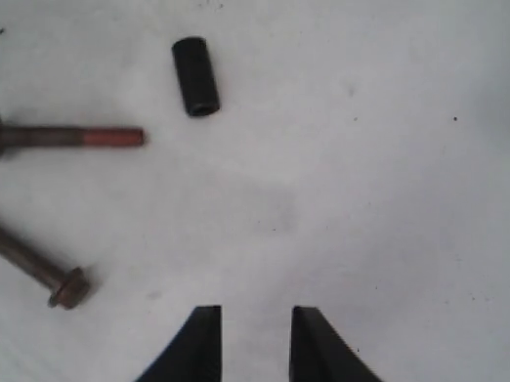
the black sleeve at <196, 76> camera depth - 0.249 meters
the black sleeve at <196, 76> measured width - 0.019 meters
